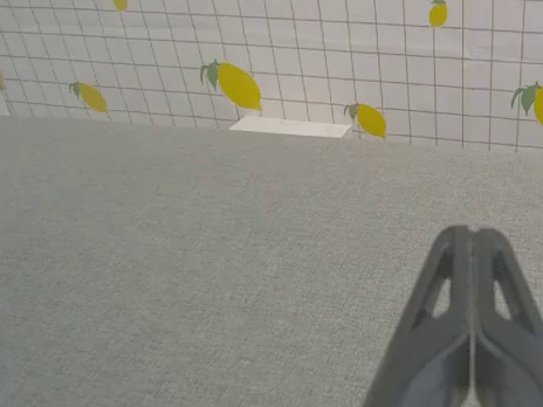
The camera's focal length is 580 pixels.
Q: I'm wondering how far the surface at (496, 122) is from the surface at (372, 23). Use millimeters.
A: Approximately 264 millimeters.
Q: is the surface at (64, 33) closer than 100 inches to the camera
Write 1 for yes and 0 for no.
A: 1
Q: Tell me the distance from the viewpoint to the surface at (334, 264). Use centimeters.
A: I'd say 34.8 centimeters.
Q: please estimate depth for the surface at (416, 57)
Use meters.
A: Close to 0.932 meters.
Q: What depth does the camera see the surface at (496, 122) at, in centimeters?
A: The camera is 92.2 centimeters from the surface at (496, 122).
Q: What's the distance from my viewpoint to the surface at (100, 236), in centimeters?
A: 42.2 centimeters from the camera.
